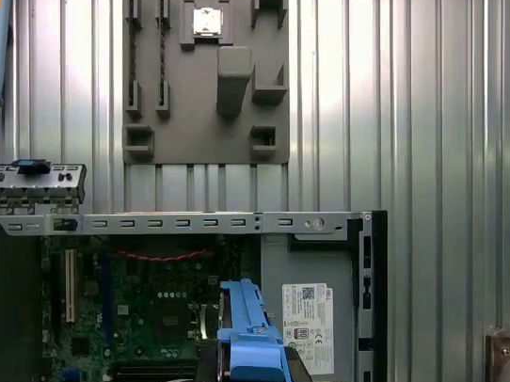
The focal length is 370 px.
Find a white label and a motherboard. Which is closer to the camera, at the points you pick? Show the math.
White label: pixel (308, 302), depth: about 31.3 cm
Motherboard: pixel (132, 307), depth: about 45.2 cm
Comparison: 31.3 < 45.2
Closer: white label
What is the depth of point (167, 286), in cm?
45.2
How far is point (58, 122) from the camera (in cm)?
46.3
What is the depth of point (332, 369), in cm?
31.4
